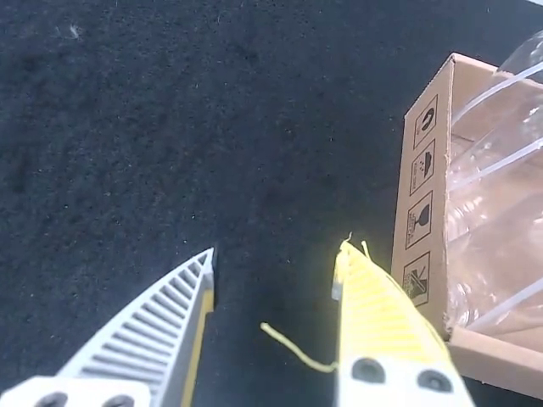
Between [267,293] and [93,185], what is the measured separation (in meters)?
0.102

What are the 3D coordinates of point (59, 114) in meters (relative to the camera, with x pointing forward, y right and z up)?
(0.208, -0.108, 0.045)

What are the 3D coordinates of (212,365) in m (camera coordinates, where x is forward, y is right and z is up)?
(0.168, -0.021, -0.072)

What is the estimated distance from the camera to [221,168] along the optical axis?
21.1 centimetres

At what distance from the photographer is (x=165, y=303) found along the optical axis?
0.326 ft

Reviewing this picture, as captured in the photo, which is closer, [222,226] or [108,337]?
[108,337]

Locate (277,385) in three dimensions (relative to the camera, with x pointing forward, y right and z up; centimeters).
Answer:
(16.9, 0.7, -8.1)

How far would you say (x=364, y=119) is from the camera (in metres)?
0.245

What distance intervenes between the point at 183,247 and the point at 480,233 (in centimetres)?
16.8

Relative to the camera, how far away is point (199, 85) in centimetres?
23.4

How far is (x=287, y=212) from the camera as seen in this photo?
0.677 ft

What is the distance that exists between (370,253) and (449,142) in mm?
67

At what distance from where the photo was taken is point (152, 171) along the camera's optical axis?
0.665ft

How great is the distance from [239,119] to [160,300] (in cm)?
14.8

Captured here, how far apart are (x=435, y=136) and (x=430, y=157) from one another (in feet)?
0.036

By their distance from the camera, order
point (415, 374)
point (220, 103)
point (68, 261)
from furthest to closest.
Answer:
point (220, 103)
point (68, 261)
point (415, 374)

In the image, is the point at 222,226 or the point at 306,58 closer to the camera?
the point at 222,226

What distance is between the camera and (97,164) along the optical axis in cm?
19.9

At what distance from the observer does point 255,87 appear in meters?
0.241

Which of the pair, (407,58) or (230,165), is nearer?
(230,165)

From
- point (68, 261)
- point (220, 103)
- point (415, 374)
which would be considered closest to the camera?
point (415, 374)

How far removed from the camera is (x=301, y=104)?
0.241 m

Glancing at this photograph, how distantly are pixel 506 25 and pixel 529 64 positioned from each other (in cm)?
19.1
